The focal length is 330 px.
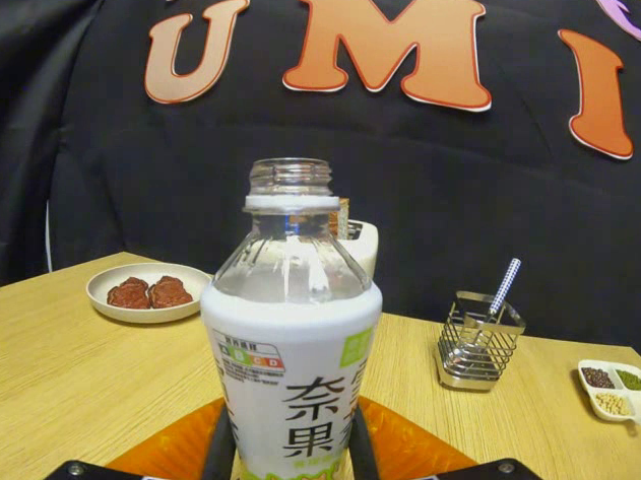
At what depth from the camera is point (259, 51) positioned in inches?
19.51

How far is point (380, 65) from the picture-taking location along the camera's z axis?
0.434 m

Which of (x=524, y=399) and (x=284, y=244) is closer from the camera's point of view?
(x=284, y=244)

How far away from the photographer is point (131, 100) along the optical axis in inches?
24.29

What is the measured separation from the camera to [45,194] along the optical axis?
27.89 inches

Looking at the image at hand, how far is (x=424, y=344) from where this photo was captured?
357 mm

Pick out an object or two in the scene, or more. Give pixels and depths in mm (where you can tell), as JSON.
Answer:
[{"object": "small divided dish", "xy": [619, 388]}, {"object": "straw", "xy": [507, 284], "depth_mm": 313}, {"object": "bottle", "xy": [292, 364], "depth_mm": 80}, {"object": "wooden table", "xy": [42, 374], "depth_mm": 212}]

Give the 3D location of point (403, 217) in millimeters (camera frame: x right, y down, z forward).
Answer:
(121, -38, 473)

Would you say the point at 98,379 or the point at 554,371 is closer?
the point at 98,379

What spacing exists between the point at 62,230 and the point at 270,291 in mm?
1012

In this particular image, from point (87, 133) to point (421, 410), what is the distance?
37.90 inches

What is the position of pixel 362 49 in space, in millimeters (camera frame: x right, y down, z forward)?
(71, -343, 437)

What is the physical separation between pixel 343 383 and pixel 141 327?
343 mm

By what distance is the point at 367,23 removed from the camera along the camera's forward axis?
426mm

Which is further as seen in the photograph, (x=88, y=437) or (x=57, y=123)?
(x=57, y=123)

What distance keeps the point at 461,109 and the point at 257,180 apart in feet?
1.431

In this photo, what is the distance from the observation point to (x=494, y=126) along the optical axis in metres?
0.407

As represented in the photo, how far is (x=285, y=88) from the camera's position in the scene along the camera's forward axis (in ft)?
1.615
